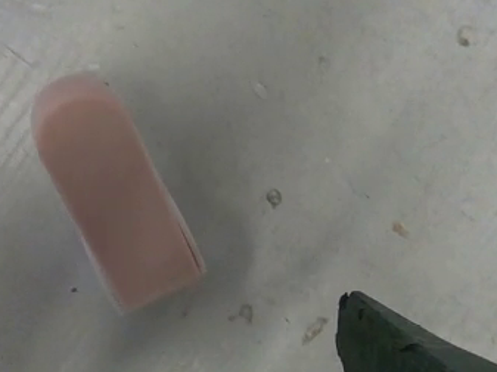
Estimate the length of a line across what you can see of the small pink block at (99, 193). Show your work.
Real span ≈ 2.2 cm
Endpoints: (67, 211), (154, 166)
Span in pixels = sqrt((154 - 67)^2 + (211 - 166)^2) = 98 px
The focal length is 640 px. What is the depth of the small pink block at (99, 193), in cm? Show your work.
Depth = focal length * real span / span in pixels = 640 * 2.2 / 98 = 14.4 cm
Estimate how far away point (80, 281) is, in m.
0.192
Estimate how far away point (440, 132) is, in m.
0.201
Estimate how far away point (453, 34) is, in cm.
19.7
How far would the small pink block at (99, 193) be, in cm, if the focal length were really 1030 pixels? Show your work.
Depth = focal length * real span / span in pixels = 1030 * 2.2 / 98 = 23.1 cm
